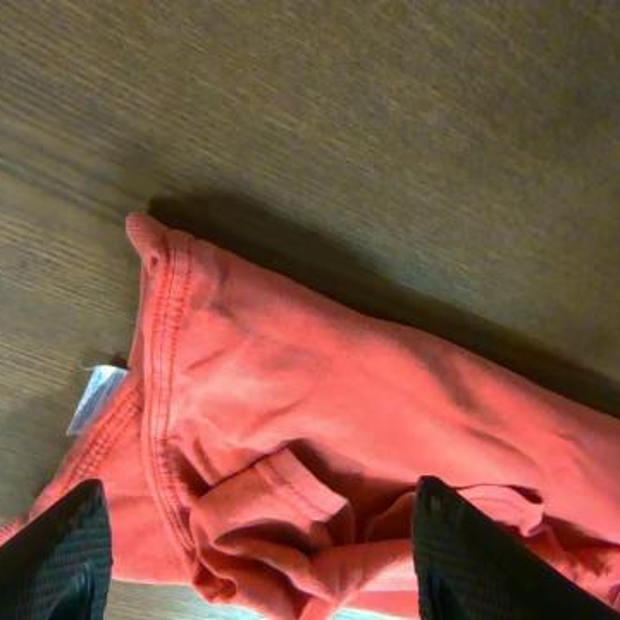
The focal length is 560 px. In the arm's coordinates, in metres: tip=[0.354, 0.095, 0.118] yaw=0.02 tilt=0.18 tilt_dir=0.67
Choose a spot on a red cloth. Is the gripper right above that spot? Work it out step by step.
Red cloth: at (291, 403)
Going straight down, the gripper lands at: (220, 308)
Error right in the picture: about 0.026 m
Error up in the picture: about -0.041 m
Picture right, in the arm's axes = (cos(yaw), sin(yaw)) = (cos(0.02), sin(0.02)) = (1.000, 0.020)
Picture up, in the arm's axes = (-sin(yaw), cos(yaw)) = (-0.020, 1.000)
Move = error right * picture right + error up * picture up = 0.026 * (1.000, 0.020) + (-0.041) * (-0.020, 1.000) = (0.027, -0.040) m
Target = tip + move = (0.354, 0.095) + (0.027, -0.040) = (0.381, 0.055) m
Length of the move = sqrt(0.027^2 + (-0.040)^2) = 0.048 m
Lined up (within 0.02 m)? 0.048 >= 0.02, so no
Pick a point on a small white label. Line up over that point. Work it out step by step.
Small white label: at (109, 376)
Going straight down, the gripper lands at: (220, 308)
Error right in the picture: about -0.044 m
Error up in the picture: about -0.036 m
Picture right, in the arm's axes = (cos(yaw), sin(yaw)) = (cos(0.02), sin(0.02)) = (1.000, 0.020)
Picture up, in the arm's axes = (-sin(yaw), cos(yaw)) = (-0.020, 1.000)
Move = error right * picture right + error up * picture up = -0.044 * (1.000, 0.020) + (-0.036) * (-0.020, 1.000) = (-0.043, -0.037) m
Target = tip + move = (0.354, 0.095) + (-0.043, -0.037) = (0.311, 0.058) m
Length of the move = sqrt((-0.043)^2 + (-0.037)^2) = 0.057 m
Lined up before the move (within 0.02 m)? 0.057 >= 0.02, so no
